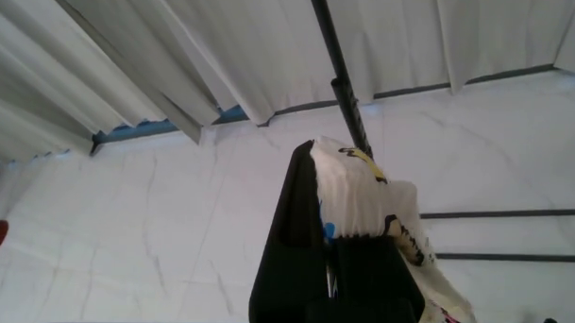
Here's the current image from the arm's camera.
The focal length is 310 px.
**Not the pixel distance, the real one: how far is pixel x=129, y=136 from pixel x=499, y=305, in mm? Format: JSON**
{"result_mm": 2204}

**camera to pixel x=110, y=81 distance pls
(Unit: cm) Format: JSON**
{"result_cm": 178.7}

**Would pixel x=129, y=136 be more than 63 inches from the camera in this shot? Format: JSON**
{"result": true}

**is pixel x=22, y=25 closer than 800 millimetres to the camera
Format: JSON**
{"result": false}

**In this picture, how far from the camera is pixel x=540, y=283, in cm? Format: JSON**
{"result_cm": 86.5}

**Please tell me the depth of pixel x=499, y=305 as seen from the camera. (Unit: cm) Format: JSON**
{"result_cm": 87.5}

